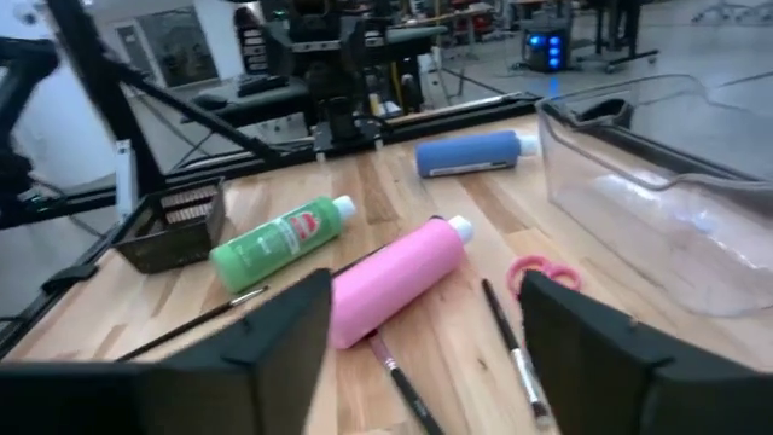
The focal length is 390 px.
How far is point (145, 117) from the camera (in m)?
0.659
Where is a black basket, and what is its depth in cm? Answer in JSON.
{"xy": [167, 237], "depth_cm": 43.1}
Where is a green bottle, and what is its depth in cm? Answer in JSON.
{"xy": [256, 254], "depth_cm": 38.4}
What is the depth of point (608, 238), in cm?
36.1
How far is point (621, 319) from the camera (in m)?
0.074
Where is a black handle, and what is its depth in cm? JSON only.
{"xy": [417, 405], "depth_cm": 24.5}
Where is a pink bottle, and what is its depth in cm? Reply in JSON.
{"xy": [377, 288], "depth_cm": 30.1}
